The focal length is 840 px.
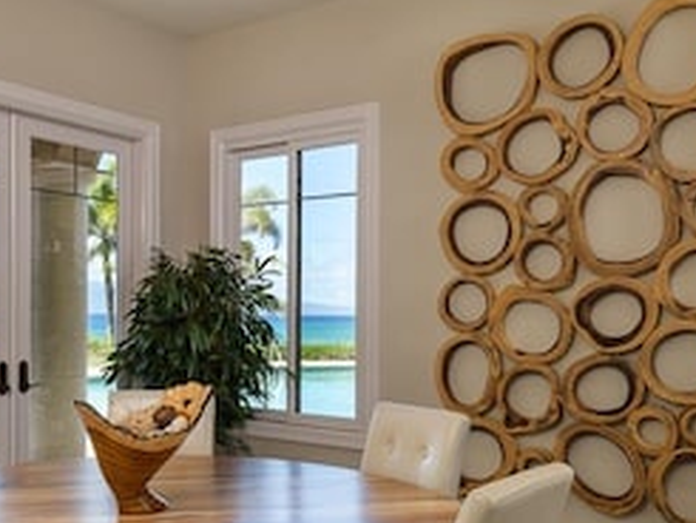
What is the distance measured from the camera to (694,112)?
3.58m

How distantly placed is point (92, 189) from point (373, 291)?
1.61 meters

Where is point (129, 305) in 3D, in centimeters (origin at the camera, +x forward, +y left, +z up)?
(457, 123, -25)

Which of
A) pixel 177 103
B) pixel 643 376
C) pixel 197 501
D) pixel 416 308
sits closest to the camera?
pixel 197 501

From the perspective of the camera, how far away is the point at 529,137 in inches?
155

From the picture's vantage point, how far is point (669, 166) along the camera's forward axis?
3.60m

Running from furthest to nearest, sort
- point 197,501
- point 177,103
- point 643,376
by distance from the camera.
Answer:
point 177,103
point 643,376
point 197,501

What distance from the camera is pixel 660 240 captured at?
360 cm

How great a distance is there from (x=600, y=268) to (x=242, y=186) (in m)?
2.08

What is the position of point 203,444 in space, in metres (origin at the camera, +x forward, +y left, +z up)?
(3.21, 0.57, -0.72)

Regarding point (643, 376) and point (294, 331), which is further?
point (294, 331)

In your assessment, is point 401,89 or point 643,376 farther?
point 401,89

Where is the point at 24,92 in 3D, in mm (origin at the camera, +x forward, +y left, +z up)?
(3953, 1566, 809)

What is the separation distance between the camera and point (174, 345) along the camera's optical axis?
4090 millimetres

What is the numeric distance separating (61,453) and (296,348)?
1380 mm

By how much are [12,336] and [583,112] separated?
2.80 metres

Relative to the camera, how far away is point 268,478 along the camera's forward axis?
8.15 feet

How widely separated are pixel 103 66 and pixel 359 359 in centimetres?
207

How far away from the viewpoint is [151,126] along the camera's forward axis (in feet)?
15.5

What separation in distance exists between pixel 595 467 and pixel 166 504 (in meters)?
2.22

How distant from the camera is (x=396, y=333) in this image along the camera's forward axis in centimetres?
426

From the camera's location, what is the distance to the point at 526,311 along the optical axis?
153 inches
